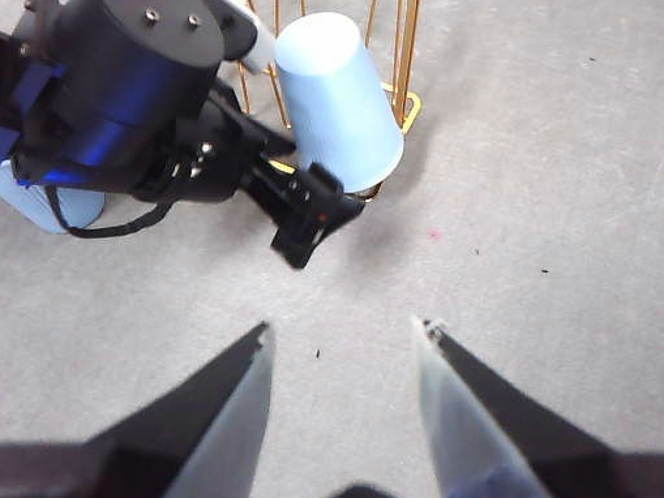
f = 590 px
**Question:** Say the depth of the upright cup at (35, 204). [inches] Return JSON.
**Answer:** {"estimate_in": 17}

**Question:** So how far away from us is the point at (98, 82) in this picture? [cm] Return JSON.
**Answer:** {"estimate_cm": 24}

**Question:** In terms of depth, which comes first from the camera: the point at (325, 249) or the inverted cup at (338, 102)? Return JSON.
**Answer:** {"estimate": "inverted cup at (338, 102)"}

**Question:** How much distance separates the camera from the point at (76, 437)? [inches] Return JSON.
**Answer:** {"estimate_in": 16}

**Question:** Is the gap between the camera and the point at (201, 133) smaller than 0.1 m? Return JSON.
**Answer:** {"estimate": false}

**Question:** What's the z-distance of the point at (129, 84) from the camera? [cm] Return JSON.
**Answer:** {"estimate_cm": 24}

